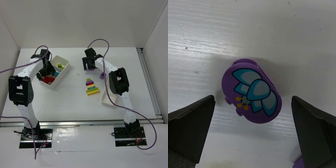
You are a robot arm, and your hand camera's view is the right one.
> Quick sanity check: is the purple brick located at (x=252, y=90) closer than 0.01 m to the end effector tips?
No
